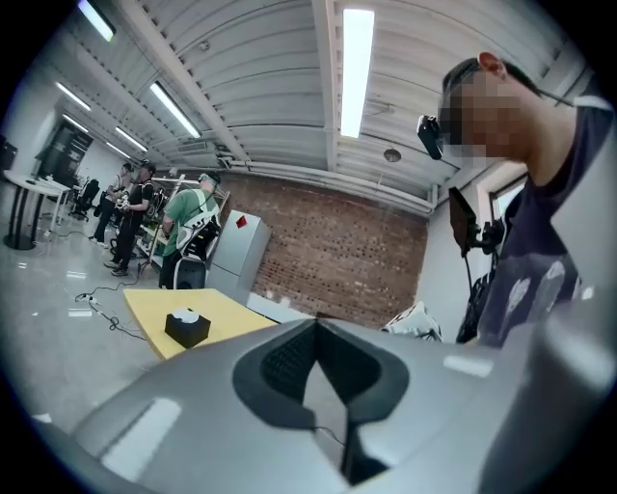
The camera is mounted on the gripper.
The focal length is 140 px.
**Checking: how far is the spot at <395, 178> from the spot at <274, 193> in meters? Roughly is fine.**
2.2 meters.

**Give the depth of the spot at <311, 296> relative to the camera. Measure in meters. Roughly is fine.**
2.2 meters.

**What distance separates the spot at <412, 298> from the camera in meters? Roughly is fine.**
2.0 meters.

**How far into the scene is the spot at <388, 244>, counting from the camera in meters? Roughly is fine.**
2.2 meters.

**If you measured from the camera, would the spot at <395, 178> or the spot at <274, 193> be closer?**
The spot at <395, 178>.

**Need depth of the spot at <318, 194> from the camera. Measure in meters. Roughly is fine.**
2.5 meters.

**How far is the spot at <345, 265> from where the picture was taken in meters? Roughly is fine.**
2.2 meters.

